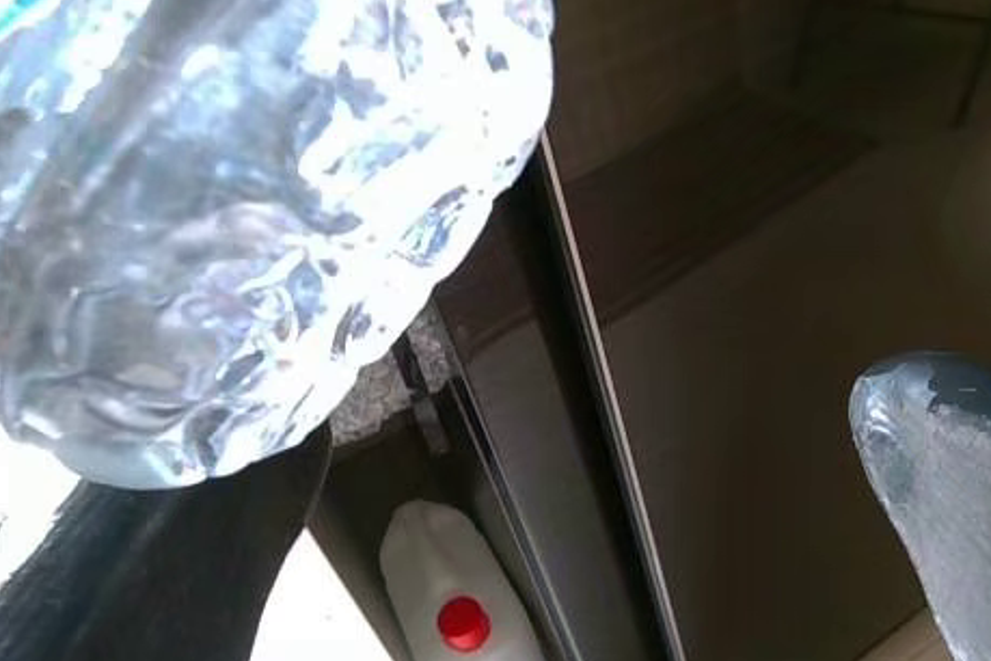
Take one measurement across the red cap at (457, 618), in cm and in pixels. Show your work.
Real size ~ 4.2 cm
Endpoints: (444, 605), (482, 643)
Size in the image = sqrt((482 - 444)**2 + (643 - 605)**2) = 54 px
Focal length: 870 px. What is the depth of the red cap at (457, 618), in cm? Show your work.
Distance from the camera = focal length * real size / size in the image = 870 * 4.2 / 54 = 67.7 cm
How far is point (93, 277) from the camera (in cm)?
7.0
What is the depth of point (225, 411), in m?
0.078
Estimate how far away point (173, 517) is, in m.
0.071
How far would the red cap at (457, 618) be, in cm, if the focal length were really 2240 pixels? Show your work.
Distance from the camera = focal length * real size / size in the image = 2240 * 4.2 / 54 = 174.2 cm
